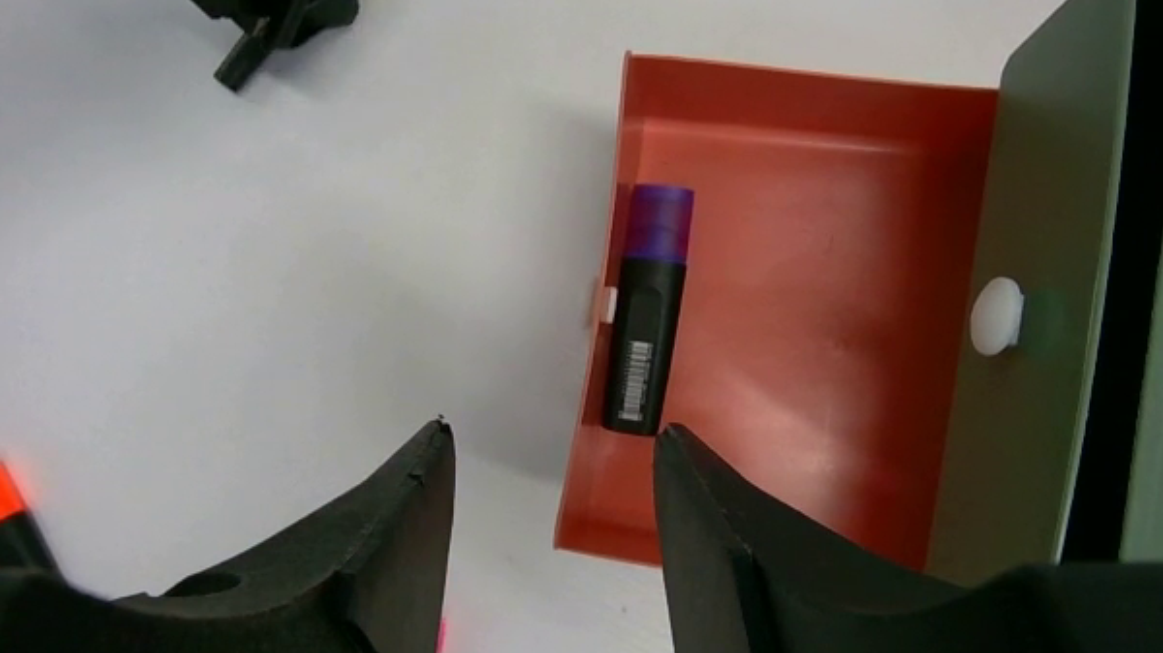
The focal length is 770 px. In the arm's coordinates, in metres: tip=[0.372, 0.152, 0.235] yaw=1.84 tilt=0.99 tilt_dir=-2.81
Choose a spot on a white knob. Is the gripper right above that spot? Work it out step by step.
White knob: pixel (995, 322)
Going straight down, the gripper lands at: (593, 431)
Error right in the image: about 0.113 m
Error up in the image: about 0.028 m
Image right, in the arm's axes = (cos(yaw), sin(yaw)) = (cos(1.84), sin(1.84)) = (-0.266, 0.964)
Image up, in the arm's axes = (-sin(yaw), cos(yaw)) = (-0.964, -0.266)
Move = error right * image right + error up * image up = 0.113 * (-0.266, 0.964) + 0.028 * (-0.964, -0.266) = (-0.057, 0.101) m
New position = tip + move = (0.372, 0.152) + (-0.057, 0.101) = (0.315, 0.253) m
Length of the move = sqrt((-0.057)^2 + 0.101^2) = 0.116 m
Lined up (within 0.02 m)? 0.116 >= 0.02, so no
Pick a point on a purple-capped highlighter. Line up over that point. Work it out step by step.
Purple-capped highlighter: pixel (660, 216)
Going straight down, the gripper lands at: (593, 431)
Error right in the image: about 0.028 m
Error up in the image: about 0.089 m
Image right, in the arm's axes = (cos(yaw), sin(yaw)) = (cos(1.84), sin(1.84)) = (-0.266, 0.964)
Image up, in the arm's axes = (-sin(yaw), cos(yaw)) = (-0.964, -0.266)
Move = error right * image right + error up * image up = 0.028 * (-0.266, 0.964) + 0.089 * (-0.964, -0.266) = (-0.093, 0.003) m
New position = tip + move = (0.372, 0.152) + (-0.093, 0.003) = (0.279, 0.155) m
Length of the move = sqrt((-0.093)^2 + 0.003^2) = 0.093 m
Lined up before moving (within 0.02 m)? 0.093 >= 0.02, so no
